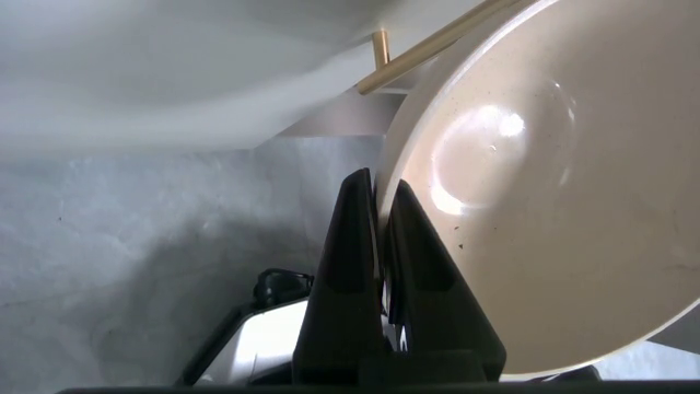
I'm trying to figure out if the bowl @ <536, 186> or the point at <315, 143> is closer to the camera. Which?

The bowl @ <536, 186>

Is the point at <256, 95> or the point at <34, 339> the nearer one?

The point at <256, 95>

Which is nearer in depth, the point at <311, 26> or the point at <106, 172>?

The point at <311, 26>

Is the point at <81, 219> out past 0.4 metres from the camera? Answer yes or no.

Yes

